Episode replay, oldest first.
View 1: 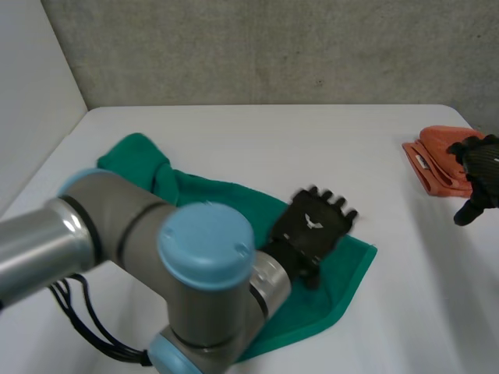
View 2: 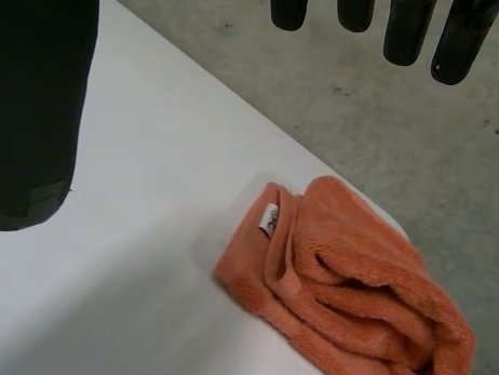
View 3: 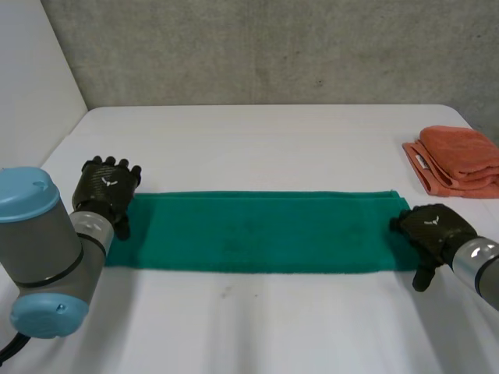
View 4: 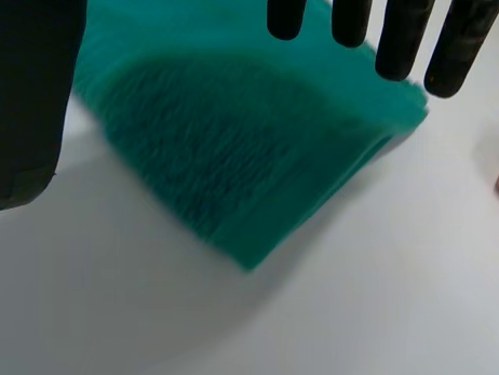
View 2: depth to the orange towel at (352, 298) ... 0.306 m
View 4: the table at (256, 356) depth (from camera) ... 0.143 m
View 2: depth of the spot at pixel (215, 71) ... 0.702 m
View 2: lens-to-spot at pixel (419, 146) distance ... 0.661 m
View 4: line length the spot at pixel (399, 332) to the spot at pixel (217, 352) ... 0.079 m
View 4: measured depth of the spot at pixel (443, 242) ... 0.214 m
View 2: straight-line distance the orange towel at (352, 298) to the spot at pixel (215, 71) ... 0.498 m
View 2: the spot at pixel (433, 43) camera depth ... 0.602 m
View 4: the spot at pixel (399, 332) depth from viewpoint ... 0.171 m
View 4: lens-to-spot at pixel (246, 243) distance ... 0.161 m
